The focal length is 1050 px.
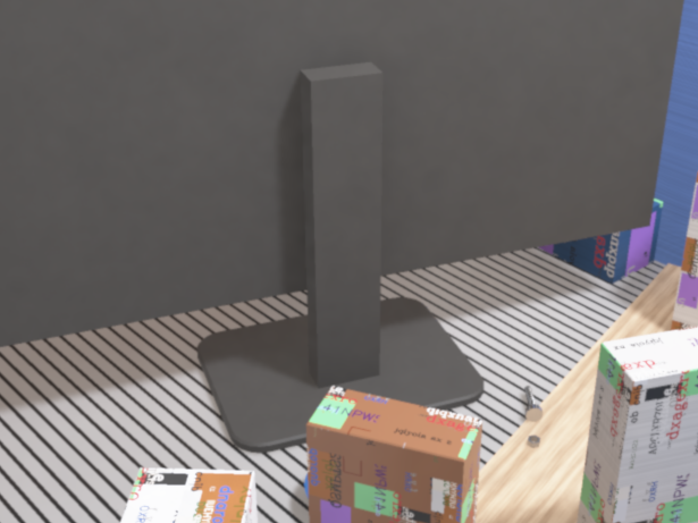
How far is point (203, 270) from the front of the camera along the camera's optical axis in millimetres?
825

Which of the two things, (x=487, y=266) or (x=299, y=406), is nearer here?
(x=299, y=406)

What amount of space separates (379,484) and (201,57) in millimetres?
336

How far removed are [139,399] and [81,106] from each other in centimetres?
27.3

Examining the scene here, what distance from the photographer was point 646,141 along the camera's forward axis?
2.995 ft

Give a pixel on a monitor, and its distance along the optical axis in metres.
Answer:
(267, 153), 0.796 metres

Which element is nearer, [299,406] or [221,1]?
[221,1]

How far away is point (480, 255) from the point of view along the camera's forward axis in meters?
0.91

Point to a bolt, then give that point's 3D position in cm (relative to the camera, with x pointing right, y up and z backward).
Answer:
(532, 408), at (14.9, -12.0, -85.0)

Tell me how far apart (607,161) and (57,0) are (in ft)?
1.56

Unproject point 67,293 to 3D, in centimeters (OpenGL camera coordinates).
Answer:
(-20.9, -2.4, -79.5)

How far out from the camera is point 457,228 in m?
0.89

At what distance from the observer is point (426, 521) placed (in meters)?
0.58

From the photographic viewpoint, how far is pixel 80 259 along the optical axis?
2.576 ft

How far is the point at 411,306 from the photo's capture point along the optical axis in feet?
3.27

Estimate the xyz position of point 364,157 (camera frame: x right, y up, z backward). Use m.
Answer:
(0.012, 0.079, -0.795)

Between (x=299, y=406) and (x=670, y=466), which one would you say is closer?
(x=670, y=466)

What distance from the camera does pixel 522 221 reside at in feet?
2.98

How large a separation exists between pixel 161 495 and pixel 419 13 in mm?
410
